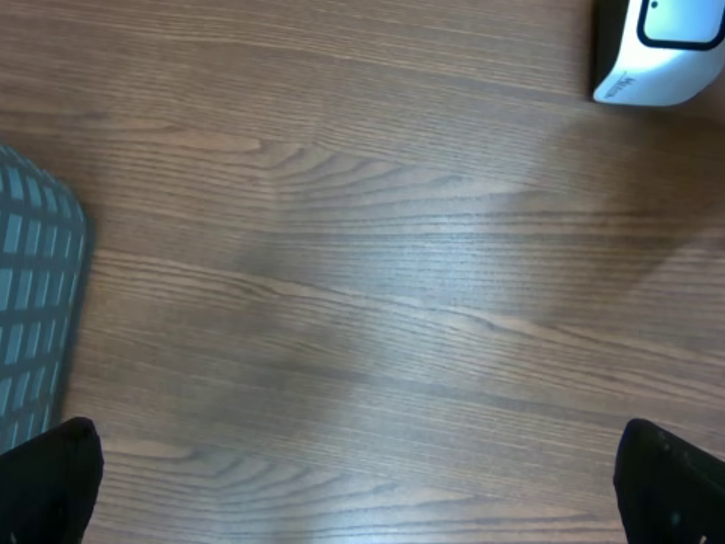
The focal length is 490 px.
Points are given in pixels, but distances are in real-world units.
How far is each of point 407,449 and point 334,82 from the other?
1.121 feet

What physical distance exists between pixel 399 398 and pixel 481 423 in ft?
0.254

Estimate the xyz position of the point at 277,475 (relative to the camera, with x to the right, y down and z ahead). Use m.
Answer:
(-0.077, 0.182, 0.435)

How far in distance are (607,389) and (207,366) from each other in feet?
1.194

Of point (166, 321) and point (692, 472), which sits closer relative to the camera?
point (692, 472)

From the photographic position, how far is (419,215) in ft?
1.479

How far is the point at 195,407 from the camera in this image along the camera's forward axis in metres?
0.435

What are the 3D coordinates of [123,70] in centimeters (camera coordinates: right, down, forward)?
(-22.3, -18.7, 44.8)

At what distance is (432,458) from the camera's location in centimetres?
44.1

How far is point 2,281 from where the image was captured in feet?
0.971

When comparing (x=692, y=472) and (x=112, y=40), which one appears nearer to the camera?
(x=692, y=472)

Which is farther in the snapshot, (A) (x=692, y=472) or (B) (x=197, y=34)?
(B) (x=197, y=34)

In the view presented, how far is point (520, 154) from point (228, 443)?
0.374m

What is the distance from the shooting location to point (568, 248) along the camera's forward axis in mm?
454

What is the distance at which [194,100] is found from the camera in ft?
1.473

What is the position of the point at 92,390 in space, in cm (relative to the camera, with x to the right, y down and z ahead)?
(-24.3, 10.7, 43.3)

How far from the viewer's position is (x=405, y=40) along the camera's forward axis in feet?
1.505

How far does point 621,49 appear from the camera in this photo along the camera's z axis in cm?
40.1

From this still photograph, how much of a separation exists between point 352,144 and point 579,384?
0.989 feet

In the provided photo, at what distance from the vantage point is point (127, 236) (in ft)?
1.446

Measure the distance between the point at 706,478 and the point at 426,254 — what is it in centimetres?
38.0
